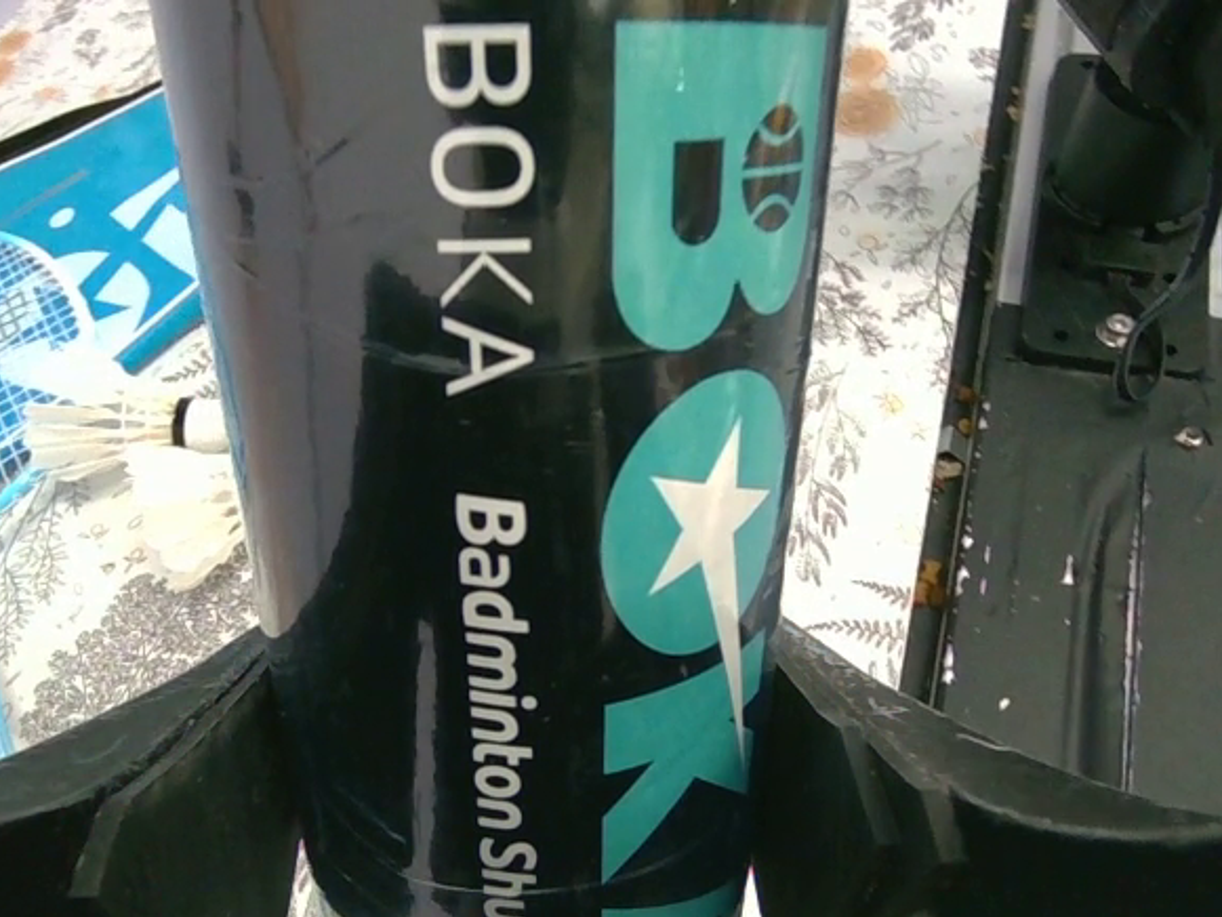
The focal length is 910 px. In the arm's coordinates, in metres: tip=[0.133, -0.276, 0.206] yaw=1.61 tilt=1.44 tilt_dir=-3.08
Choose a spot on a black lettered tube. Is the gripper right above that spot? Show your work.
Black lettered tube: pixel (507, 184)
Spot straight below the gripper: (540, 628)
Gap right in the picture ~ 0.015 m, ignoring height (the point only appears left of the landing spot because of the viewpoint)
Gap up in the picture ~ -0.009 m, ignoring height (the point only appears above the landing spot because of the viewpoint)
Picture right, in the arm's axes = (cos(yaw), sin(yaw)) = (cos(1.61), sin(1.61)) = (-0.039, 0.999)
Picture up, in the arm's axes = (-sin(yaw), cos(yaw)) = (-0.999, -0.039)
Move = gap right * picture right + gap up * picture up = 0.015 * (-0.039, 0.999) + (-0.009) * (-0.999, -0.039) = (0.008, 0.015) m
Goal = tip + move = (0.133, -0.276) + (0.008, 0.015) = (0.141, -0.261) m
Distance to move = sqrt(0.008**2 + 0.015**2) = 0.017 m
Lined up (within 0.02 m)? 0.017 < 0.02, so yes
